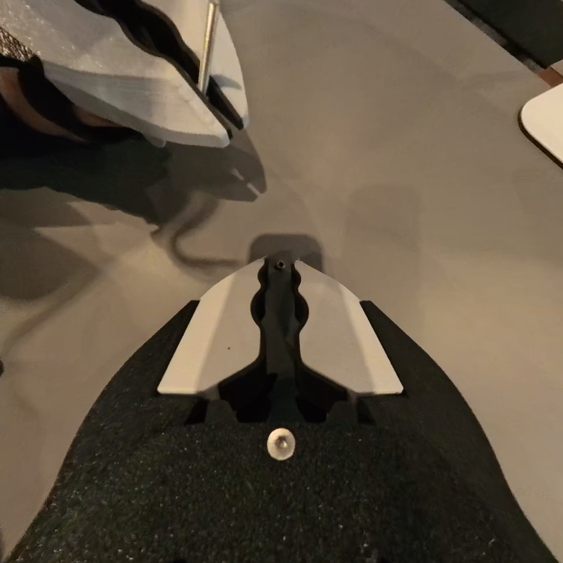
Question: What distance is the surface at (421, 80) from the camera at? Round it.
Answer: I'd estimate 21 centimetres.

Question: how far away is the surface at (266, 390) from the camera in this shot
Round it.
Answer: I'd estimate 13 centimetres.

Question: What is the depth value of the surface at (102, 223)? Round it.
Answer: I'd estimate 16 centimetres.

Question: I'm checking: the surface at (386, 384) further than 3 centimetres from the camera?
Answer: Yes.

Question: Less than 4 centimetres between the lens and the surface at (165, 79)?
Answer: No.

